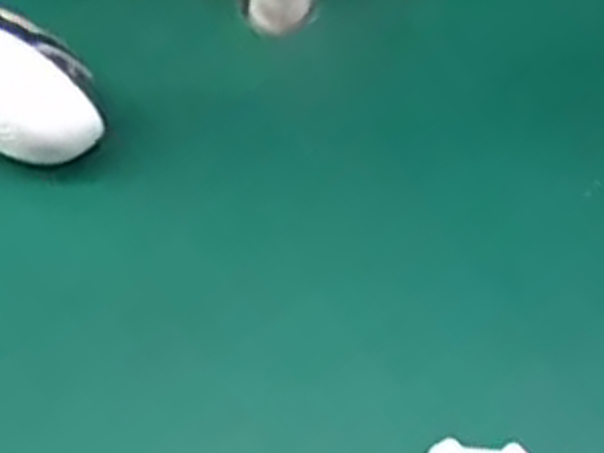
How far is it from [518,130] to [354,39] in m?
0.061

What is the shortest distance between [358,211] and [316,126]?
0.111 feet

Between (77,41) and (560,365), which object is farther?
(77,41)

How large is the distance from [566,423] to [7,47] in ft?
0.614

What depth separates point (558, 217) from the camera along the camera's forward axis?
386 millimetres

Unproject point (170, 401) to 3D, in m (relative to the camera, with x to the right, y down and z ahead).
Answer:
(-0.036, 0.049, 0.361)

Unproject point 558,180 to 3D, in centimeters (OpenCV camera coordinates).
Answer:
(7.9, -1.4, 39.2)

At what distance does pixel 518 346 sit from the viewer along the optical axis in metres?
0.363

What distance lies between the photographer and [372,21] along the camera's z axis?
0.423 m

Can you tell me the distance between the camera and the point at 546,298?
1.215 feet

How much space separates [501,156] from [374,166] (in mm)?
40

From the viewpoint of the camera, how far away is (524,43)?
16.69 inches

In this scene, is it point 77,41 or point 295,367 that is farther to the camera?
point 77,41

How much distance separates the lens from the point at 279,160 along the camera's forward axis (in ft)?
1.300

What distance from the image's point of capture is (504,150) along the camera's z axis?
400 millimetres

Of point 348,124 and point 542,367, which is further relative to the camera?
point 348,124

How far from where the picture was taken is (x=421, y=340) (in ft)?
1.190

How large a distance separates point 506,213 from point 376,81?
2.39 inches

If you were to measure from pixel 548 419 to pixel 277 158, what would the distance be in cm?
11.5

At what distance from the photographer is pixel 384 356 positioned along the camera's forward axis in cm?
36.1

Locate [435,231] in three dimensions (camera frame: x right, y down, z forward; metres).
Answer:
(0.040, 0.001, 0.382)
